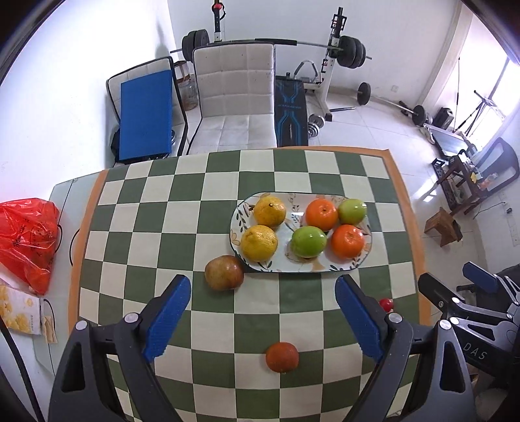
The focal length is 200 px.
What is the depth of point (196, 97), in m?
1.691
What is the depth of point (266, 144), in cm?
86.7
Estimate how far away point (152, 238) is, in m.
0.372
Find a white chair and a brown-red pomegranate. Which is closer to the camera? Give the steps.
White chair: pixel (236, 107), depth ≈ 93.3 cm
Brown-red pomegranate: pixel (224, 272), depth ≈ 29.2 cm
Comparison: 29.2 < 93.3
Closer to the camera: brown-red pomegranate
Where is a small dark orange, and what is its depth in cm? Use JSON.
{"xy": [282, 356], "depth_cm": 24.8}
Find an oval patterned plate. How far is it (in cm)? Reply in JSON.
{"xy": [323, 262], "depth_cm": 34.5}
